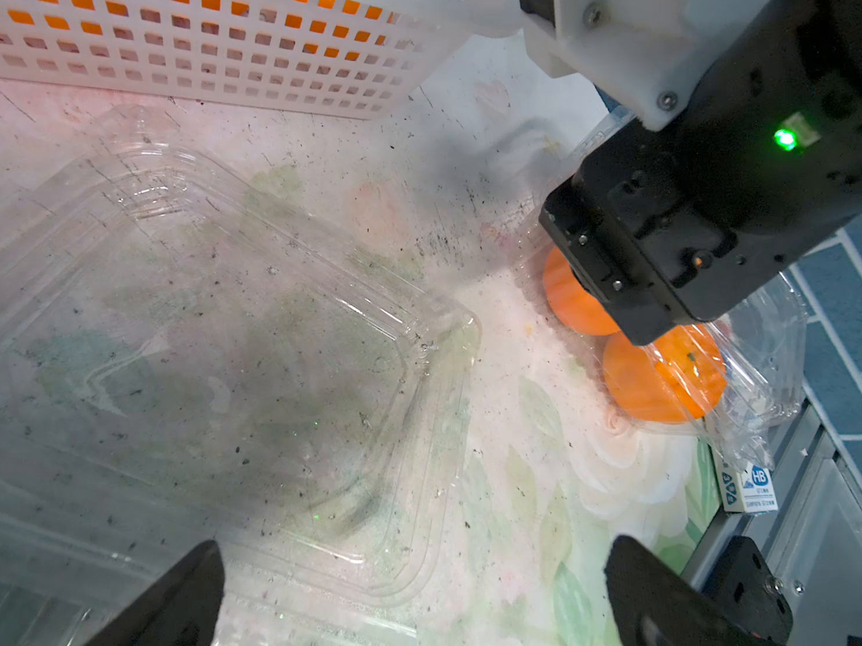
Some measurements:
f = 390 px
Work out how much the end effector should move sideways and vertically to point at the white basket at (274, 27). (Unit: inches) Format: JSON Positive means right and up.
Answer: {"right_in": -2.5, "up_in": 4.6}
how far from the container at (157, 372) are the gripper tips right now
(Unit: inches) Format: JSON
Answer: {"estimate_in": 5.5}
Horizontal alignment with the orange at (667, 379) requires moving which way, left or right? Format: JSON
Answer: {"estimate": "right"}
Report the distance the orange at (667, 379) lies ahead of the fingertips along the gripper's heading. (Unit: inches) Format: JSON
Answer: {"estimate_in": 5.7}
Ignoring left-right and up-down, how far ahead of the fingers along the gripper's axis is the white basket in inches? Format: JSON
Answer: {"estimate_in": 5.9}
